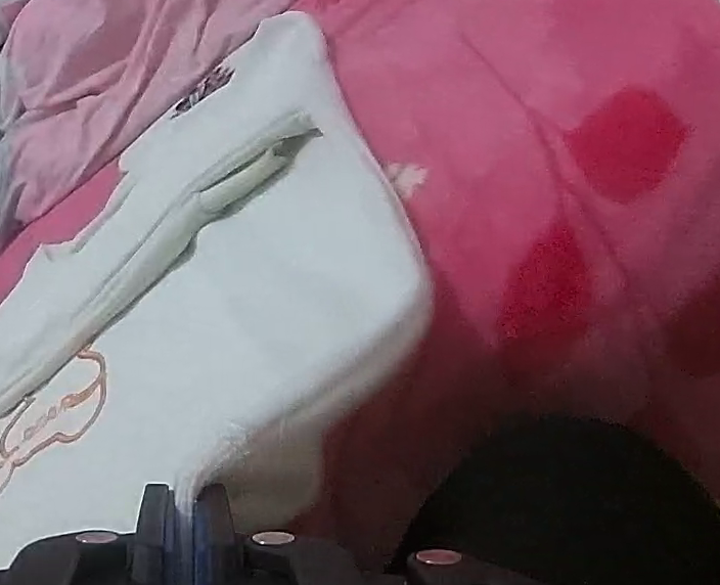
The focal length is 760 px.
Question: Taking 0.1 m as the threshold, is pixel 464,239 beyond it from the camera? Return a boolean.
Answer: true

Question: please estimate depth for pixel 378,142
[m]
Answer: 0.395 m

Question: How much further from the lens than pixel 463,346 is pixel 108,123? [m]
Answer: 0.468 m

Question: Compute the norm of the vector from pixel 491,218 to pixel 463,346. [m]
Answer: 0.052 m

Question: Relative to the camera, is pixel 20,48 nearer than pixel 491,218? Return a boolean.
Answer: false

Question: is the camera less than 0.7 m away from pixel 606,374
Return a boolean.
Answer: true

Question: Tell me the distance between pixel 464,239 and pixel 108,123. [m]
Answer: 0.563 m

